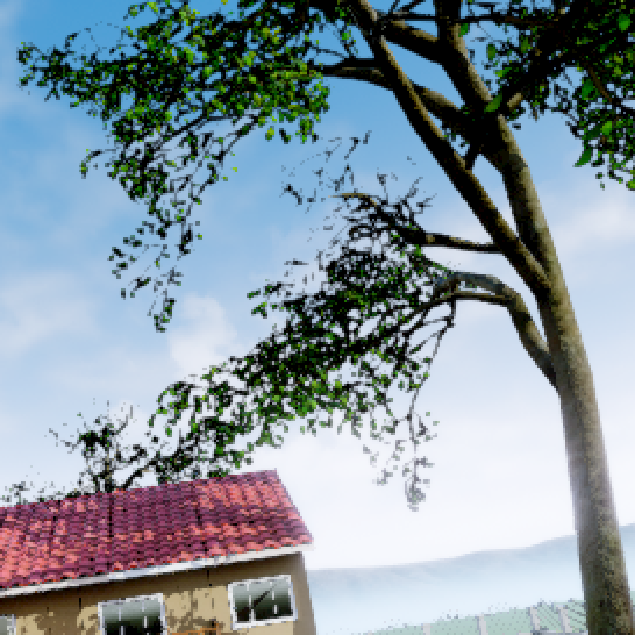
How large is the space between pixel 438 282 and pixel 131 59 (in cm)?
1425

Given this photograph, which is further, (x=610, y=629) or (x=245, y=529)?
(x=245, y=529)

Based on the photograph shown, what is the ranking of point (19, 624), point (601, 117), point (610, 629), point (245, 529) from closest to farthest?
1. point (610, 629)
2. point (19, 624)
3. point (245, 529)
4. point (601, 117)

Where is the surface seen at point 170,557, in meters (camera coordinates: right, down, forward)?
(-4.46, 7.28, 21.30)

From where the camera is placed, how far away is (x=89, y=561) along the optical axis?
69.5ft

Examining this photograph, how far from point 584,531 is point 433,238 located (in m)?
8.59

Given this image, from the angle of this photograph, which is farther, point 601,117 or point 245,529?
point 601,117

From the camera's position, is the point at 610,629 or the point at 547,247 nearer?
the point at 610,629

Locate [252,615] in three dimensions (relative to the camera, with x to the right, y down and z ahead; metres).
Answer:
(-1.99, 9.10, 21.45)

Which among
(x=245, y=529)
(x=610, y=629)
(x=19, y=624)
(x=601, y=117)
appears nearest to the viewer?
(x=610, y=629)

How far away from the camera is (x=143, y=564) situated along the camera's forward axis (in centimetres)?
2099

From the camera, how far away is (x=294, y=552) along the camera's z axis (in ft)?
71.5

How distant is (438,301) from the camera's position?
2338 centimetres

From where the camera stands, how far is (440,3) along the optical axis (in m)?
22.3

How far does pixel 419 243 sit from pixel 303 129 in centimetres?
668

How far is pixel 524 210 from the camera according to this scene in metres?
21.9

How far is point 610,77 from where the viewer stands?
26029 millimetres

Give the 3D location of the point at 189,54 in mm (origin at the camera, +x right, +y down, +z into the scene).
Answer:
(-2576, -4865, 15223)

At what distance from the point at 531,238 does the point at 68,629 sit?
17.2 meters

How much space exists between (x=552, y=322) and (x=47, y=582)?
15.8 m

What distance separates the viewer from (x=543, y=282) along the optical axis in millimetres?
21039

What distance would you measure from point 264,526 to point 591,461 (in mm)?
9638

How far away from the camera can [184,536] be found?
22.7 meters
